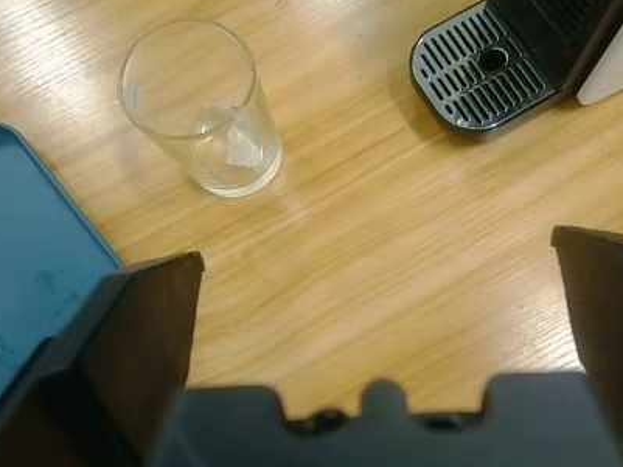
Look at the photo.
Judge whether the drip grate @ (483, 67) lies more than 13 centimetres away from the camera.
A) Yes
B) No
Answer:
A) Yes
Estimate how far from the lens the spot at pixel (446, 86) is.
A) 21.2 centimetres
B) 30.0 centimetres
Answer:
B) 30.0 centimetres
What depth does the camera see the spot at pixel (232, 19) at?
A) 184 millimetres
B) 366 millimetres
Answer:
B) 366 millimetres
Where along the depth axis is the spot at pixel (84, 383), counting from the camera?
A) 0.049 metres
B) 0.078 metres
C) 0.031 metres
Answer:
B) 0.078 metres
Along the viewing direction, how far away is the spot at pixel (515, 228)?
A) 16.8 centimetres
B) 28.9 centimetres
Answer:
B) 28.9 centimetres
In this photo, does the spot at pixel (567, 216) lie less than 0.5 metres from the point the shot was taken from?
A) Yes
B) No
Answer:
A) Yes
